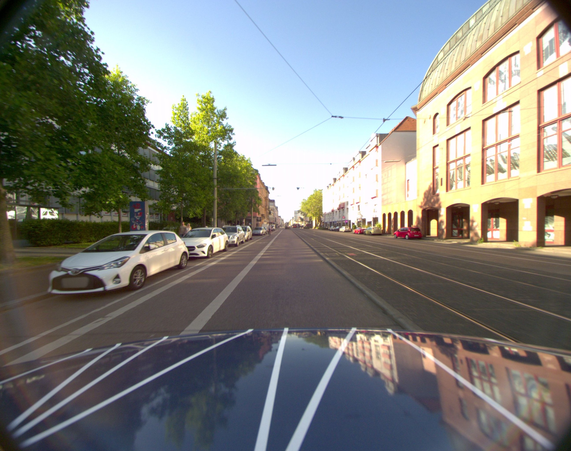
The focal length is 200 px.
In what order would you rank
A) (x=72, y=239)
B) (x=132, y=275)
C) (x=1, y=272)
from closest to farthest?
(x=132, y=275) → (x=1, y=272) → (x=72, y=239)

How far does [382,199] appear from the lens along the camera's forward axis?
34981mm

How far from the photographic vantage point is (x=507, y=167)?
15.1m

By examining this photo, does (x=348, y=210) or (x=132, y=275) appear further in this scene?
(x=348, y=210)

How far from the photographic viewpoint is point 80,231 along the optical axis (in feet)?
44.5

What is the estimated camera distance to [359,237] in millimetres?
38620

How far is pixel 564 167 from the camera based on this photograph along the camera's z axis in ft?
39.6

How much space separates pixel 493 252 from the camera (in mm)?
15697

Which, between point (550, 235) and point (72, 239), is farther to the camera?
point (550, 235)

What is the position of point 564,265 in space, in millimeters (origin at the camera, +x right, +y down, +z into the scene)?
(15095, 2033, 10906)

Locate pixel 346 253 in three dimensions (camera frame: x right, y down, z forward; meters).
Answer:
(4.46, 1.94, 15.00)

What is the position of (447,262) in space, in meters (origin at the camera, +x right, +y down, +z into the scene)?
(9.25, 2.02, 11.54)

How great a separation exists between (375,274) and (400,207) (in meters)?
24.9

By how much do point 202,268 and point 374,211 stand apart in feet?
120

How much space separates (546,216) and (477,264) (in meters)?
10.5

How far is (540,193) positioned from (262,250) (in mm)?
18462

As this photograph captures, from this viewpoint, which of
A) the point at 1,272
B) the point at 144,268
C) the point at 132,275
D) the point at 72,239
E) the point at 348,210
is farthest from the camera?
the point at 348,210

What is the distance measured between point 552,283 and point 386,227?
27.6m

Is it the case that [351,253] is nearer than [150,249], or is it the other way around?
[150,249]

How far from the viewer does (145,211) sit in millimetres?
12792

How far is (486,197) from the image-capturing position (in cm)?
1645

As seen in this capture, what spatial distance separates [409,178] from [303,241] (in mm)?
22220

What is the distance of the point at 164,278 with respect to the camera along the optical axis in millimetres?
6999
